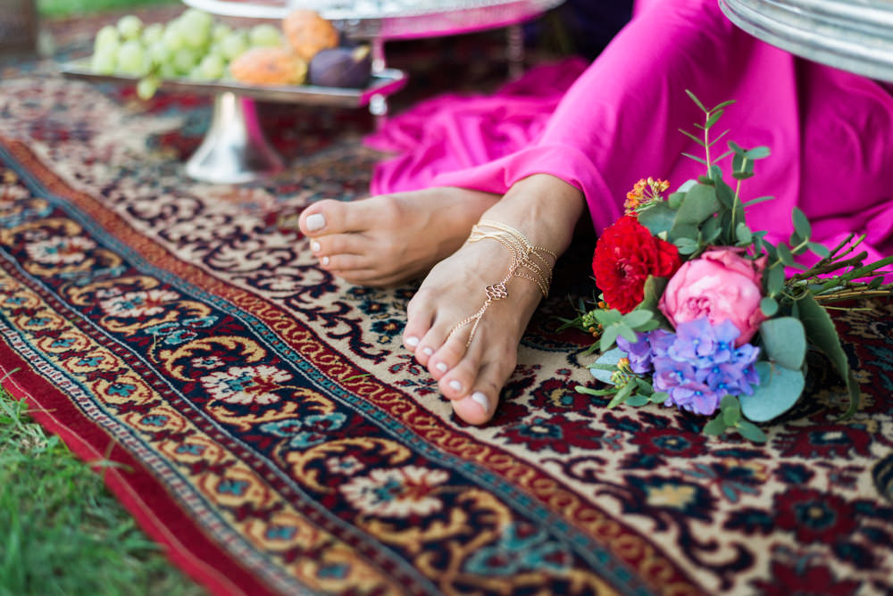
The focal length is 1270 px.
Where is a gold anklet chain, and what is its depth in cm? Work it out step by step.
Location: (517, 268)
Opposite edges: (465, 346), (526, 237)
Size in pixels = √((526 − 465)² + (346 − 237)²) = 125 px
Actual size ≈ 9.0 cm
Distance = focal length × actual size / size in pixels = 1270 × 9.0 / 125 = 91.4 cm
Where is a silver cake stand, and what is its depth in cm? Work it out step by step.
Location: (241, 119)
Opposite edges: (67, 76), (404, 84)
Size in pixels = √((404 − 67)² + (84 − 76)²) = 337 px
Actual size ≈ 34.1 cm
Distance = focal length × actual size / size in pixels = 1270 × 34.1 / 337 = 128.5 cm
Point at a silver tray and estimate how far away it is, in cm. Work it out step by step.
Location: (261, 94)
Opposite edges: (62, 72), (400, 88)
Size in pixels = √((400 − 62)² + (88 − 72)²) = 338 px
Actual size ≈ 32.2 cm
Distance = focal length × actual size / size in pixels = 1270 × 32.2 / 338 = 121.0 cm
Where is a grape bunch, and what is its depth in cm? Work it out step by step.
Location: (176, 49)
Opposite edges: (92, 56), (281, 38)
Size in pixels = √((281 − 92)² + (56 − 38)²) = 190 px
Actual size ≈ 18.9 cm
Distance = focal length × actual size / size in pixels = 1270 × 18.9 / 190 = 126.3 cm
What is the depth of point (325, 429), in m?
0.847
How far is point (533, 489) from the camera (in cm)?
79.1
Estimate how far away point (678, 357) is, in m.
0.810
